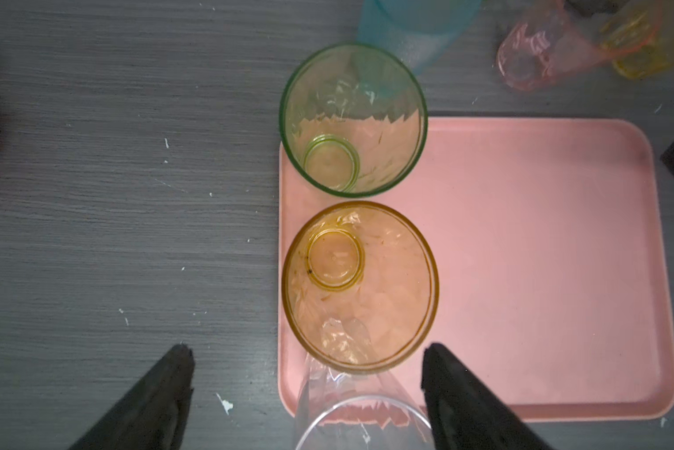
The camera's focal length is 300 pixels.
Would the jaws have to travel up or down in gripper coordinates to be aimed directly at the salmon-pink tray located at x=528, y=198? down
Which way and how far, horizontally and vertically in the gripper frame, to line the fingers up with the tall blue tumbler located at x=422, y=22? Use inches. right 3.3 in and up 3.7 in
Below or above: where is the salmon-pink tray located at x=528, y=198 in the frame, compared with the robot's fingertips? above
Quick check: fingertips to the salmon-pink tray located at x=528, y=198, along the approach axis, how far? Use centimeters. 20.7 cm
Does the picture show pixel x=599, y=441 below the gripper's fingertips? yes
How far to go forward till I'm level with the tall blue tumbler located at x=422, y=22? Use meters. 0.166 m
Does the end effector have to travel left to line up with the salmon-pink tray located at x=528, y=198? no
